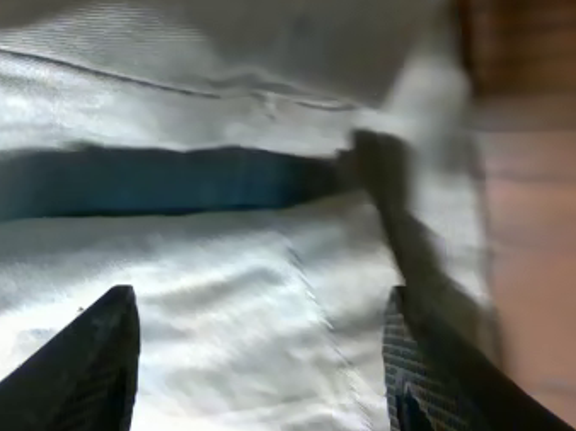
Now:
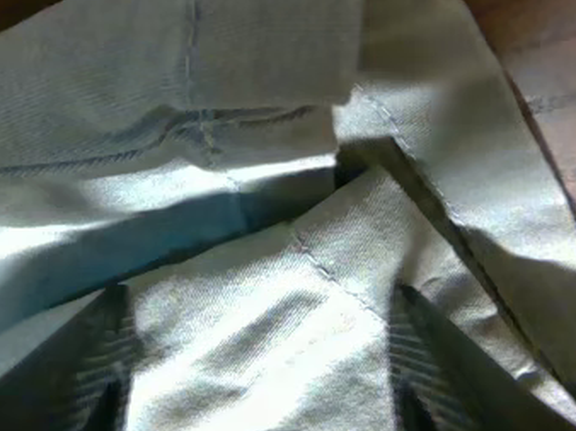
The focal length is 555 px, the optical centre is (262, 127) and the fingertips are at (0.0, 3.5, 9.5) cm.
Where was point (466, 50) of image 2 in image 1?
[455, 112]
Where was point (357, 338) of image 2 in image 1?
[295, 319]
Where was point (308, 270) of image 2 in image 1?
[281, 250]
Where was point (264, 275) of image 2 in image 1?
[245, 243]
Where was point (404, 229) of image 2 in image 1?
[369, 245]
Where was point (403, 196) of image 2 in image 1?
[376, 218]
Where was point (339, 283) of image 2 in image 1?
[301, 271]
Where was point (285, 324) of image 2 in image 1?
[243, 291]
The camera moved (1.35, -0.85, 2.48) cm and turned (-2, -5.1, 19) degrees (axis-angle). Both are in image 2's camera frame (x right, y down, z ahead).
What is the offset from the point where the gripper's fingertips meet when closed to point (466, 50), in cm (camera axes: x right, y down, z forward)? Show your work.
In image 1: (455, 112)
Lens distortion: small
Without the rotation = (455, 112) rotated by (2, 5.1, -19) degrees = (493, 19)
Disparity in y = 19 − 50 = -31 px
Pixels from centre = 19 − 127 = -108 px
Depth = (focal length × move down − pixels from centre × move ahead) / disparity = (555 × (-0.85) − (-108) × 2.48) / (-31) = (-471.75 − (-267.84)) / (-31) = -203.91 / (-31) = 6.6 cm
Right of the camera = (x − centre x) × depth / focal length = (466 − 262) × 6.6 / 555 = 2.4 cm
Down from the camera = (y − centre y) × depth / focal length = (50 − 127) × 6.6 / 555 = -0.9 cm
Offset = (right, down, depth) − fingertips = (2.4, -0.9, 6.6) − (0.0, 3.5, 9.5) = (2.4, -4.4, -2.9) cm
Between the fingers? no
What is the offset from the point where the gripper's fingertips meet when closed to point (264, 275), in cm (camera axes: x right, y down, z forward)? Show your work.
In image 1: (245, 243)
Lens distortion: small
Without the rotation = (245, 243) rotated by (2, 5.1, -19) degrees = (329, 215)
Disparity in x = 329 − 264 = 65 px
Pixels from centre = 329 − 262 = 67 px
Depth = (focal length × move right − pixels from centre × move ahead) / disparity = (555 × 1.35 − 67 × 2.48) / 65 = (749.25 − 166.16) / 65 = 583.09 / 65 = 9.0 cm
Right of the camera = (x − centre x) × depth / focal length = (264 − 262) × 9.0 / 555 = 0.0 cm
Down from the camera = (y − centre y) × depth / focal length = (275 − 127) × 9.0 / 555 = 2.4 cm
Offset = (right, down, depth) − fingertips = (0.0, 2.4, 9.0) − (0.0, 3.5, 9.5) = (0.0, -1.1, -0.5) cm
Between the fingers? maybe
